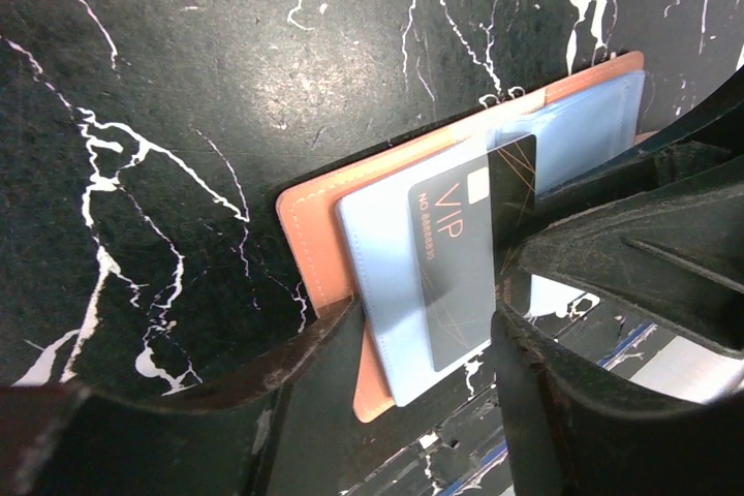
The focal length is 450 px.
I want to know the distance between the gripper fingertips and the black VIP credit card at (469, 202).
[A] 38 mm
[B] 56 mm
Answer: [A]
